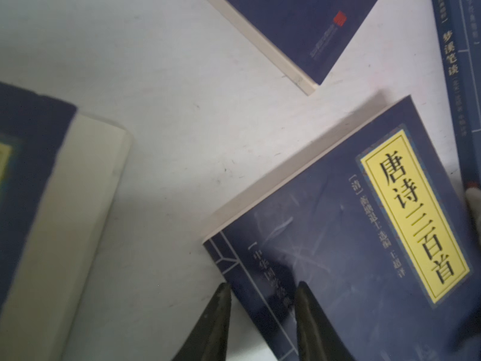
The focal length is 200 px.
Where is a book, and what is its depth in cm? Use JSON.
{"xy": [357, 224], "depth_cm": 10.6}
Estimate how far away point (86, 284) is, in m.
0.08
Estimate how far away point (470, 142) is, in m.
0.13
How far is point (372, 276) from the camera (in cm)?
10.8
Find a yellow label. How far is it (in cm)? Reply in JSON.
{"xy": [391, 164], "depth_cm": 11.0}
